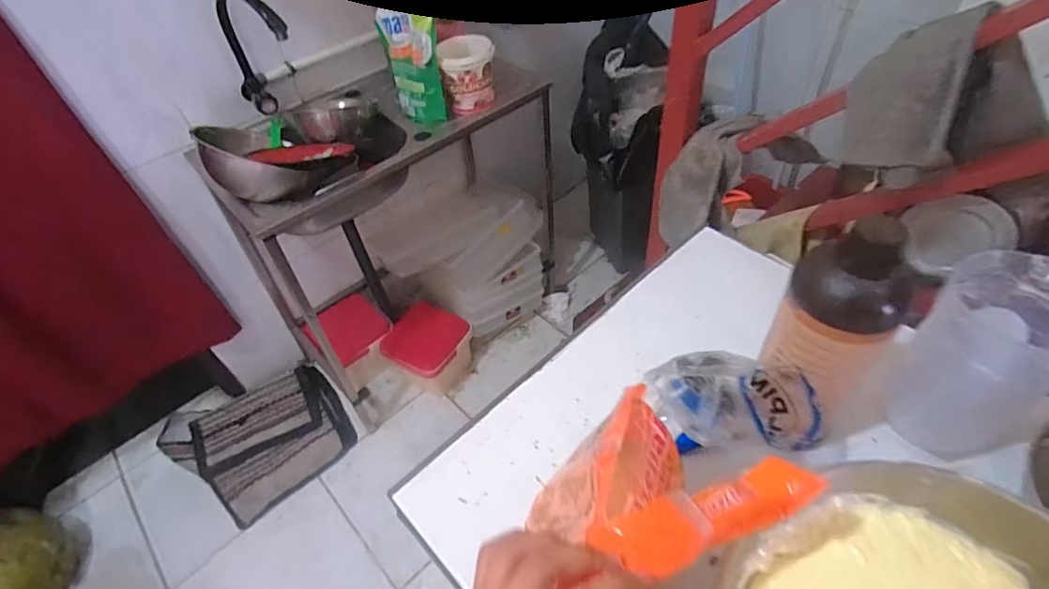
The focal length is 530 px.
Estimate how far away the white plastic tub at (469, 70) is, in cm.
118.6
